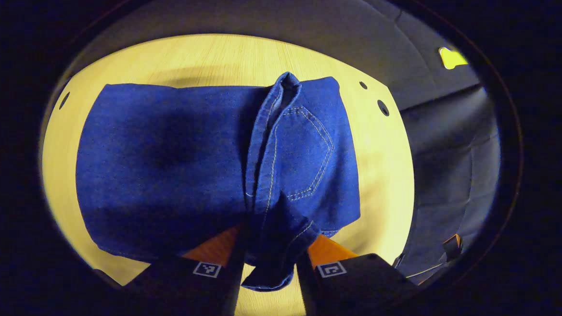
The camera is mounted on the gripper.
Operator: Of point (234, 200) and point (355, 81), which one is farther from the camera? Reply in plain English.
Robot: I think point (355, 81).
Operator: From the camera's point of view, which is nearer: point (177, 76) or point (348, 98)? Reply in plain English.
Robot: Looks like point (177, 76).
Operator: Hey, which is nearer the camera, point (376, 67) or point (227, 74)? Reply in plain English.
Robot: Point (227, 74) is the nearer one.
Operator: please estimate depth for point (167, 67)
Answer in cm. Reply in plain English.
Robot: I'd estimate 15.5 cm.
